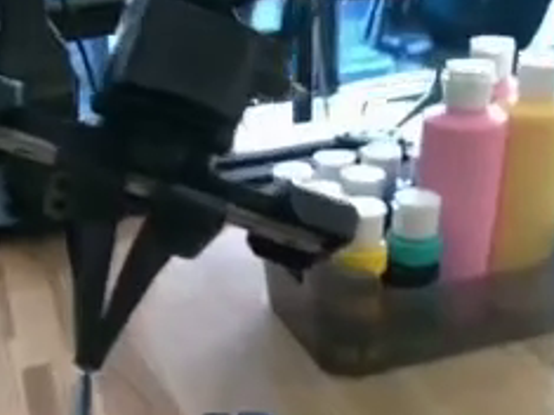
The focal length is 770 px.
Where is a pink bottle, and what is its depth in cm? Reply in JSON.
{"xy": [460, 159], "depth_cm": 44.9}
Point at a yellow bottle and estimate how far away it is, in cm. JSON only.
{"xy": [541, 133], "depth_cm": 45.0}
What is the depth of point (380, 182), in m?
0.474
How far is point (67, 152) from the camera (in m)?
0.303
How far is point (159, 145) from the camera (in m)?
0.308
